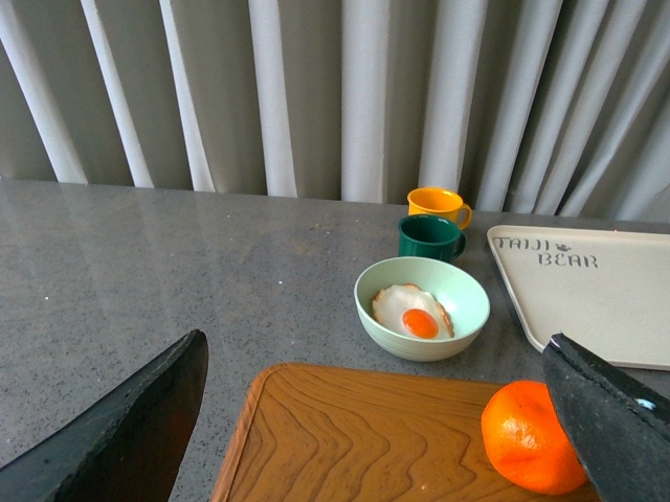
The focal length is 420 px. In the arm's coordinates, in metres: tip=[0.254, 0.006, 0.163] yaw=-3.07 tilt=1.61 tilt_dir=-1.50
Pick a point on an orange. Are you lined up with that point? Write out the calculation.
Orange: at (530, 438)
Going straight down, the gripper lands: below the image
Gap right in the image: about 0.120 m
Gap up in the image: about 0.099 m
Image right, in the arm's axes = (cos(yaw), sin(yaw)) = (cos(-3.07), sin(-3.07)) = (-0.997, -0.072)
Image up, in the arm's axes = (-sin(yaw), cos(yaw)) = (0.072, -0.997)
Move = gap right * image right + gap up * image up = 0.120 * (-0.997, -0.072) + 0.099 * (0.072, -0.997) = (-0.113, -0.107) m
Target = tip + move = (0.254, 0.006) + (-0.113, -0.107) = (0.141, -0.101) m
Distance to move = sqrt((-0.113)^2 + (-0.107)^2) = 0.156 m
Lined up (within 0.02 m)? 0.156 >= 0.02, so no
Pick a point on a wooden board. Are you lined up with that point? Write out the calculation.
Wooden board: at (356, 438)
Going straight down, the gripper lands: below the image
Gap right in the image: about 0.014 m
Gap up in the image: about 0.135 m
Image right, in the arm's axes = (cos(yaw), sin(yaw)) = (cos(-3.07), sin(-3.07)) = (-0.997, -0.072)
Image up, in the arm's axes = (-sin(yaw), cos(yaw)) = (0.072, -0.997)
Move = gap right * image right + gap up * image up = 0.014 * (-0.997, -0.072) + 0.135 * (0.072, -0.997) = (-0.004, -0.136) m
Target = tip + move = (0.254, 0.006) + (-0.004, -0.136) = (0.250, -0.130) m
Distance to move = sqrt((-0.004)^2 + (-0.136)^2) = 0.136 m
Lined up (within 0.02 m)? 0.136 >= 0.02, so no
